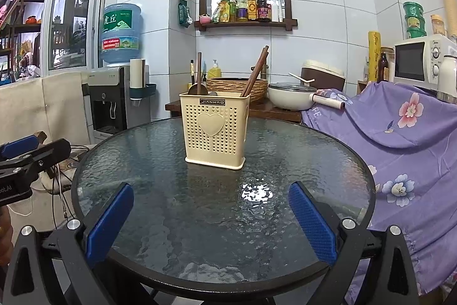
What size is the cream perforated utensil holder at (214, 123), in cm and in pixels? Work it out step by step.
Real span ~ 13.3 cm
Edges: (183, 127), (245, 131)
Span in pixels = sqrt((245 - 183)**2 + (131 - 127)**2) = 62 px
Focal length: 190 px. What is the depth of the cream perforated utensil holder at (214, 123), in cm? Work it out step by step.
Distance = focal length * real span / span in pixels = 190 * 13.3 / 62 = 40.8 cm
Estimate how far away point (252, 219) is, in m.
0.263
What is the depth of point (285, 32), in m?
1.213
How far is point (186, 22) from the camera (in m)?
1.183
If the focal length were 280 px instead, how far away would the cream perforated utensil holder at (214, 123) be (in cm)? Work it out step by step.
Distance = focal length * real span / span in pixels = 280 * 13.3 / 62 = 60.1 cm
